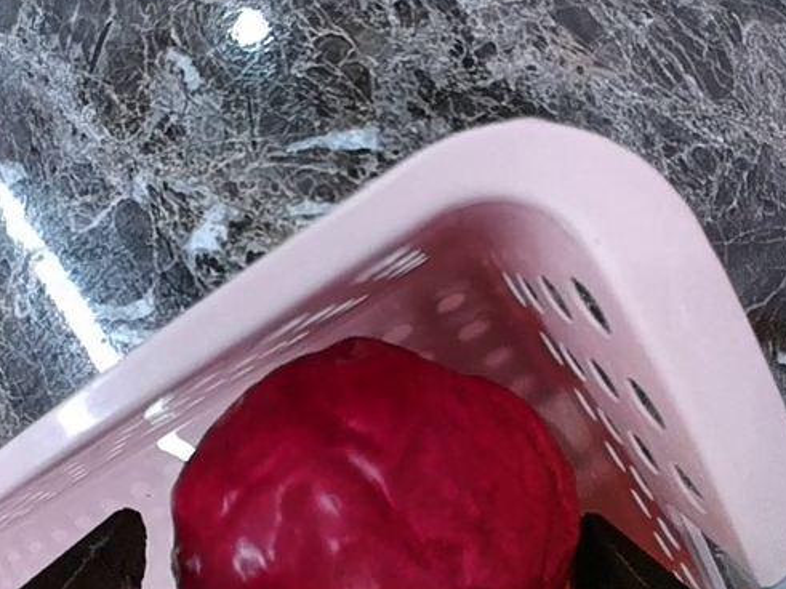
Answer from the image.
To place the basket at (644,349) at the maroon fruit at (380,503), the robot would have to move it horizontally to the left in the image.
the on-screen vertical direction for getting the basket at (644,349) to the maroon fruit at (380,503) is down
